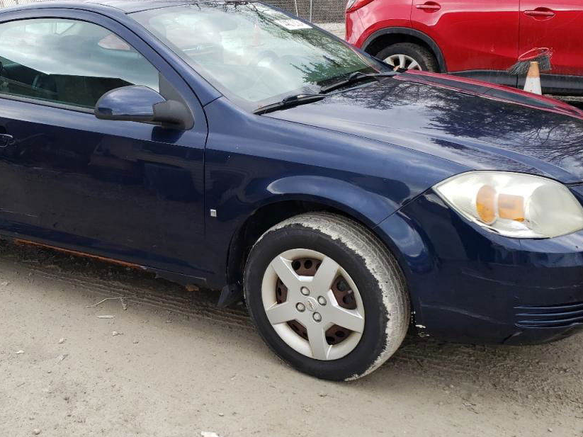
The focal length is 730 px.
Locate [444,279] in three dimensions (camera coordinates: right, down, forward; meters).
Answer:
(0.56, 0.22, 2.73)

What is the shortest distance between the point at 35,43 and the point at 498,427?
2.85 metres

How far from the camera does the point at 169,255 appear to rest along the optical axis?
11.0 feet

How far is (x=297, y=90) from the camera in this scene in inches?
136

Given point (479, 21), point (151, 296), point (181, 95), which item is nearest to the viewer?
point (181, 95)

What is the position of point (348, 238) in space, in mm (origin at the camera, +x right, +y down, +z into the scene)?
(217, 76, 2835)

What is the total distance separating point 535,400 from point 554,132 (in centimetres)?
113

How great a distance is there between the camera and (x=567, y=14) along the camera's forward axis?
21.9ft

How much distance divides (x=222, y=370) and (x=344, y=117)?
1.24 meters

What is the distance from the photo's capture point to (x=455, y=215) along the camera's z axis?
8.78 feet

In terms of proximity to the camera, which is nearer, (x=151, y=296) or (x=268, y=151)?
(x=268, y=151)

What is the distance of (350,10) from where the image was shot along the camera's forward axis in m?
7.85

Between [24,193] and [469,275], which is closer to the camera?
[469,275]

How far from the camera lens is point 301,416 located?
2.90 metres

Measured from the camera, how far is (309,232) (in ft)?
9.47

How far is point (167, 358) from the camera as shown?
3.36m

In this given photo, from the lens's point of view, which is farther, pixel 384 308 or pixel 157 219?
pixel 157 219

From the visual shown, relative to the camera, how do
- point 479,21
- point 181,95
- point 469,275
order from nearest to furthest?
point 469,275
point 181,95
point 479,21

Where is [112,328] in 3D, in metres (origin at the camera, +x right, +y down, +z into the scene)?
(-0.91, 0.56, 3.64)

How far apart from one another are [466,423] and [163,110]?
1775 mm

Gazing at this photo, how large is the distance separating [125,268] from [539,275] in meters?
2.53

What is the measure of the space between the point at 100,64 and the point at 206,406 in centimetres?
171

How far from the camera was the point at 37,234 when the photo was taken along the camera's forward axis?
3.77 metres
